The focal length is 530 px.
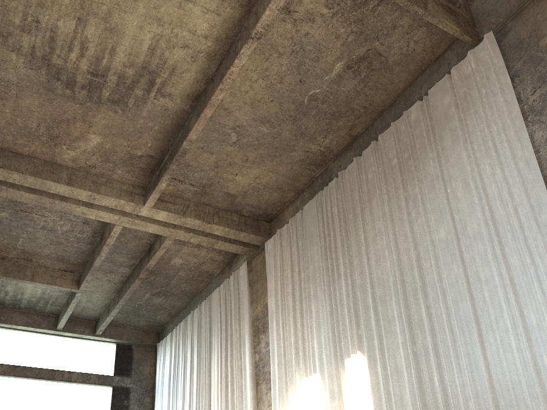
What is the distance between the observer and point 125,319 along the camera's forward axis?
20352 mm

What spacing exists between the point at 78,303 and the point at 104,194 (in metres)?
7.72

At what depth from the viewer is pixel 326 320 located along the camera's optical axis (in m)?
11.2

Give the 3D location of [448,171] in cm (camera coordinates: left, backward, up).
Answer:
(-300, -934, 56)

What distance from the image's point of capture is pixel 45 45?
1008 centimetres

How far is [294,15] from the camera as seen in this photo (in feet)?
32.3

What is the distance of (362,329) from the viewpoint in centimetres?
1022

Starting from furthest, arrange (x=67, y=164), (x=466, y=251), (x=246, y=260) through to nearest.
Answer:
(x=246, y=260) > (x=67, y=164) > (x=466, y=251)

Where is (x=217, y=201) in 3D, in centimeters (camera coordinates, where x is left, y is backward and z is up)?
(147, -1420, 9)

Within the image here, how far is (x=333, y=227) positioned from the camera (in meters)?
12.0

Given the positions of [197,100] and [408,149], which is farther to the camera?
[197,100]

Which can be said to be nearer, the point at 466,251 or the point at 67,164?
the point at 466,251

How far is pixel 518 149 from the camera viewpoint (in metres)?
8.21

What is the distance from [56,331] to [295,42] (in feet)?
48.2

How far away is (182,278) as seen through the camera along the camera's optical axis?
1772cm

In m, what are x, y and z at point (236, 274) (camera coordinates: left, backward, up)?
(1.11, -15.86, -2.08)

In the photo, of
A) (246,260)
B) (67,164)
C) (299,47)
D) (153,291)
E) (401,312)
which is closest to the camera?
(401,312)

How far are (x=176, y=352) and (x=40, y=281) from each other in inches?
208

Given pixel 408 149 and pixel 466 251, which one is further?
pixel 408 149

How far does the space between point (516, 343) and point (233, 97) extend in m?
7.12

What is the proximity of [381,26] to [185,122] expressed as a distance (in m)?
4.39

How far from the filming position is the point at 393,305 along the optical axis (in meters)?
9.55

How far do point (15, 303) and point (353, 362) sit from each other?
545 inches
